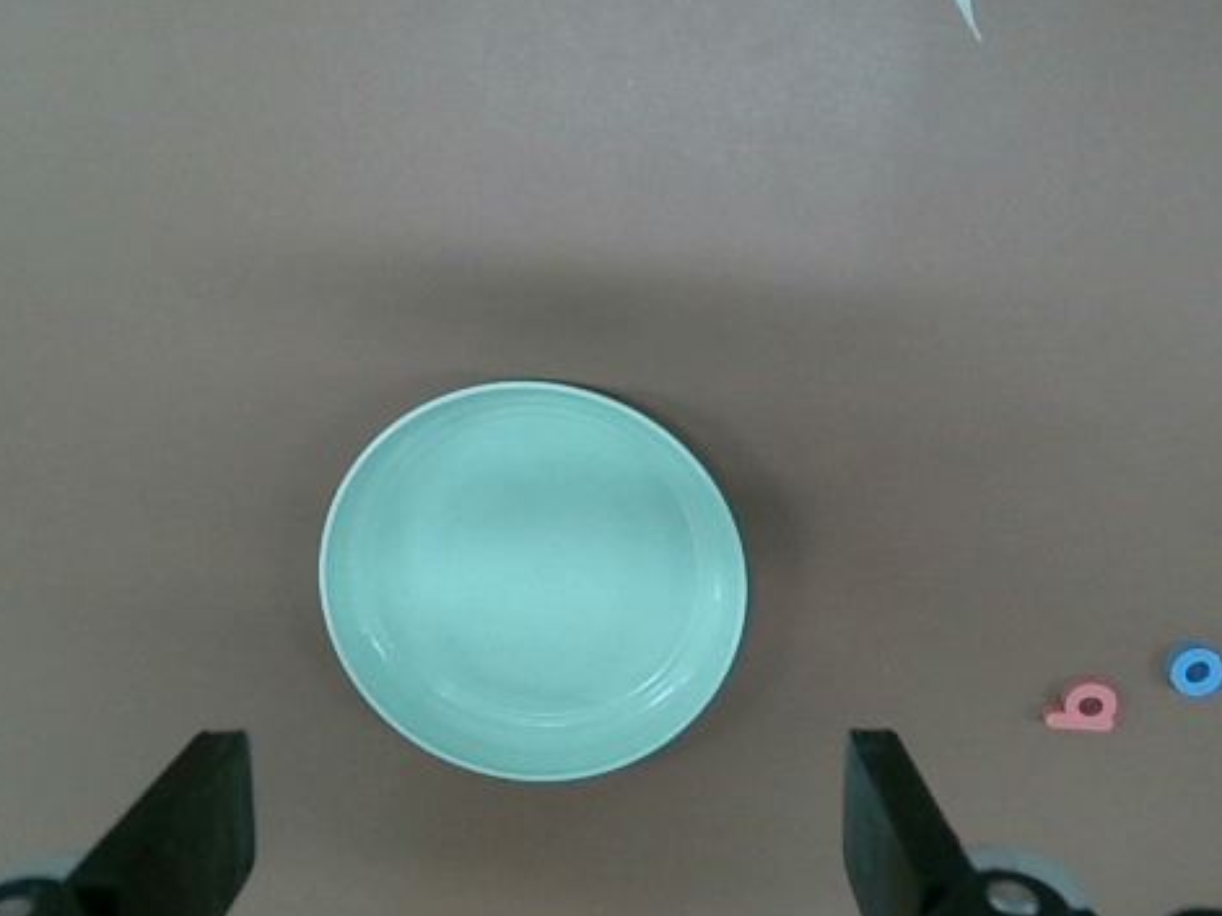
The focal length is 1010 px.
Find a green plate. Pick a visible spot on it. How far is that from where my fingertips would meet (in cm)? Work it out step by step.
Where the fingertips would meet: pixel (551, 752), depth: about 16.4 cm
Green plate: pixel (535, 561), depth: about 48.4 cm
Forward = object depth - fingertip depth = 48.4 - 16.4 = 32.0 cm
Right of the fingertips: about -2.8 cm
Down from the fingertips: about 2.9 cm
Straight-line distance = sqrt(forward^2 + right^2 + down^2) = sqrt(32.0^2 + (-2.8)^2 + 2.9^2) = 32.3 cm
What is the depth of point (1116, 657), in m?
0.480
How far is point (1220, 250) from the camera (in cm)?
43.8
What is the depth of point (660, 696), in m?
0.484
